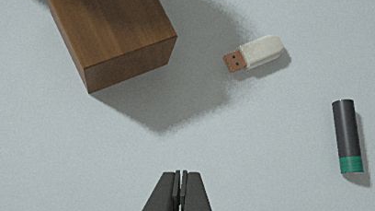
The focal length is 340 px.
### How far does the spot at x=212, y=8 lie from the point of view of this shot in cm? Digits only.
24.3

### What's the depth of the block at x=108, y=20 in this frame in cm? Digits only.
18.1

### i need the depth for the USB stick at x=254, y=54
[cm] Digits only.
22.8

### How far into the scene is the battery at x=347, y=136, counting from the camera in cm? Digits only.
22.2

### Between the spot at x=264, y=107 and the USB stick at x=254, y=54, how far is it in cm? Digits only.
3.6

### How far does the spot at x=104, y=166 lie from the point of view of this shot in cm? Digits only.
19.7

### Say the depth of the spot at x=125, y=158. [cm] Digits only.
20.1

